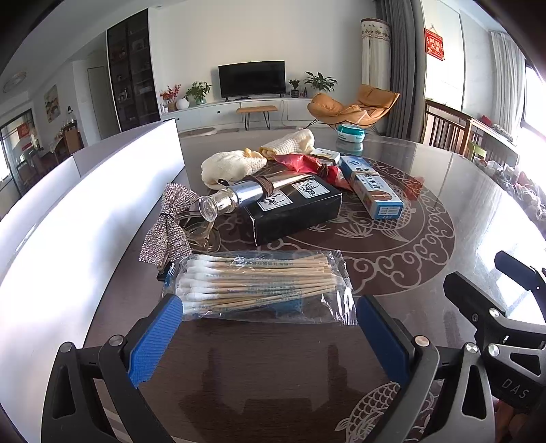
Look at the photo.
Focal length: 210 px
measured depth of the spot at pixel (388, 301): 15.6 centimetres
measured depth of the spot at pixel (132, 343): 6.1 centimetres
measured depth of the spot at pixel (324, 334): 14.1 centimetres
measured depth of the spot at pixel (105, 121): 247.8 centimetres
